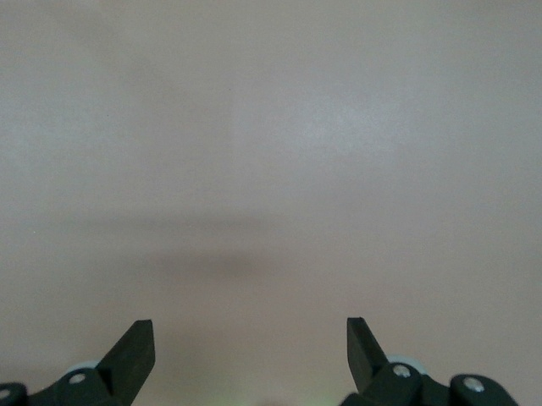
<question>What distance is the spot at pixel (527,191) from the camera at?</question>
<answer>0.614 m.</answer>
<question>Need depth of the spot at pixel (328,124) from the camera.</question>
<answer>0.618 m.</answer>
<question>What distance is the spot at pixel (452,196) from the camera at?</question>
<answer>0.623 m.</answer>
<question>Quick one: depth of the spot at pixel (126,138)?</question>
<answer>0.637 m.</answer>
<question>What depth would a depth sensor at the camera report for the spot at pixel (235,365)?</question>
<answer>0.682 m.</answer>
